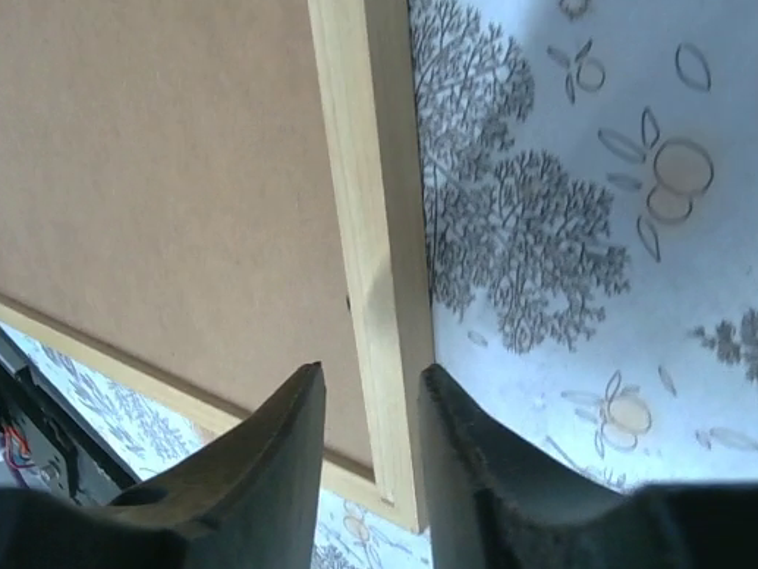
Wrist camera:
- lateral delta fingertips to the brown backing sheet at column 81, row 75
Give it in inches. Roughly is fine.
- Left 4in
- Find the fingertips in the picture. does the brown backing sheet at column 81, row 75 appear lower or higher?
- Higher
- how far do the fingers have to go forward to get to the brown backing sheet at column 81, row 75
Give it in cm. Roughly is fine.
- 11cm
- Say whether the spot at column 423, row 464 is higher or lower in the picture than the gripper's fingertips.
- Lower
